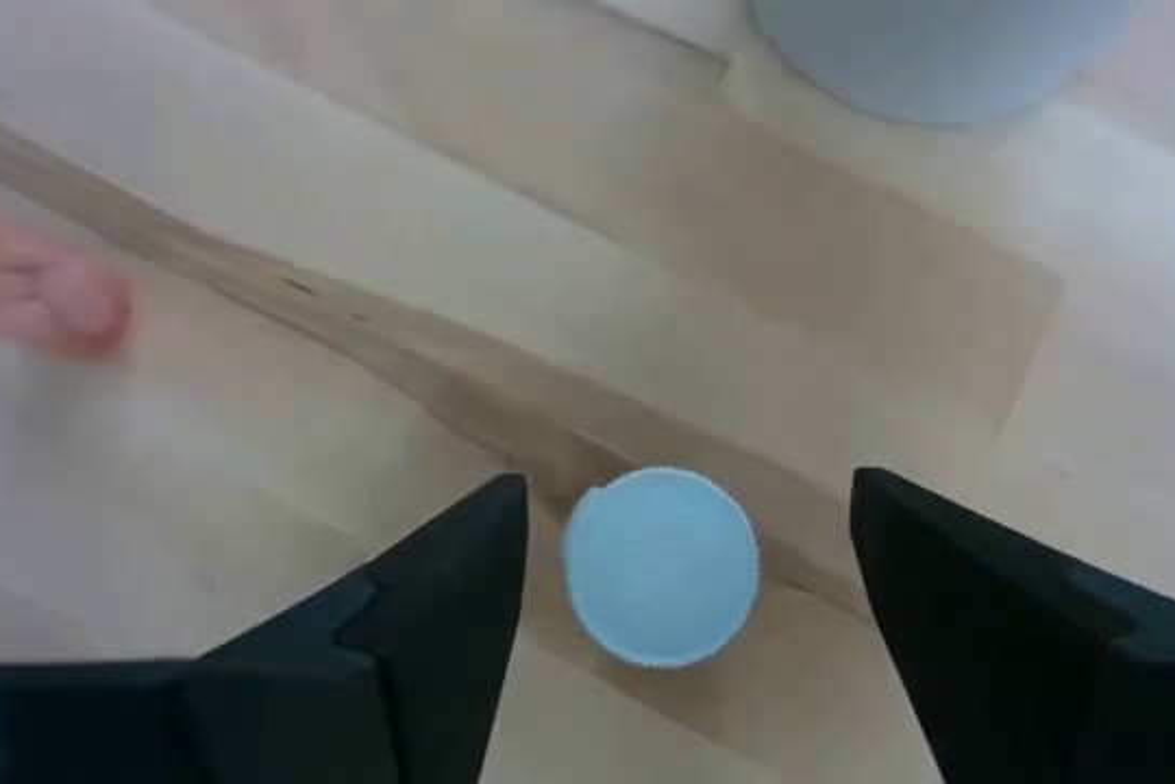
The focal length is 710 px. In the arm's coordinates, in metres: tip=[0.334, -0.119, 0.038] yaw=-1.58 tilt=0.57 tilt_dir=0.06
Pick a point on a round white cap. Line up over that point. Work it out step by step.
Round white cap: at (660, 565)
Going straight down, the gripper lands at: (708, 507)
Gap right in the image: about -0.008 m
Gap up in the image: about -0.008 m
Image right, in the arm's axes = (cos(yaw), sin(yaw)) = (cos(-1.58), sin(-1.58)) = (-0.009, -1.000)
Image up, in the arm's axes = (-sin(yaw), cos(yaw)) = (1.000, -0.009)
Move = gap right * image right + gap up * image up = -0.008 * (-0.009, -1.000) + (-0.008) * (1.000, -0.009) = (-0.008, 0.008) m
Goal = tip + move = (0.334, -0.119) + (-0.008, 0.008) = (0.326, -0.111) m
Distance to move = sqrt((-0.008)^2 + 0.008^2) = 0.011 m
Already lined up (within 0.02 m)? 0.011 < 0.02, so yes
